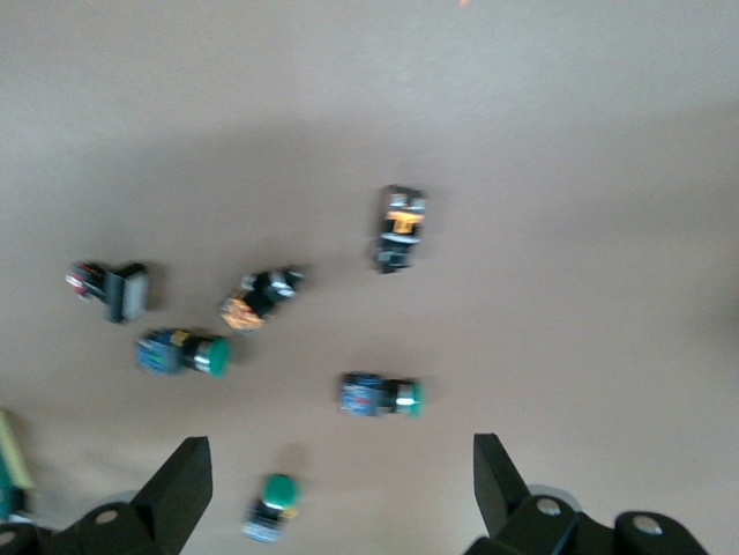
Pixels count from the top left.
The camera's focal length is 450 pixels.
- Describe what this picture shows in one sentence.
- A blurry view past two black gripper fingers shows several small dark objects with teal, blue, orange or silver parts scattered on a plain grey surface.
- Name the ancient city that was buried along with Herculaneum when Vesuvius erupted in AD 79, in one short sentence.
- The city was Pompeii.
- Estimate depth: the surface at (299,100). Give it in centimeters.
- Around 36.8 cm
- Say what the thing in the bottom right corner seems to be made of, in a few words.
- Black plastic or metal
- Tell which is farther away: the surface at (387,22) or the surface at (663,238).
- The surface at (663,238)
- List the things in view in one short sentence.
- There are six small dark objects, some with teal ends, a partly visible teal and pale yellow item, and two black gripper fingers on a grey surface.
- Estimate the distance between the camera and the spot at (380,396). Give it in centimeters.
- Around 44.5 cm
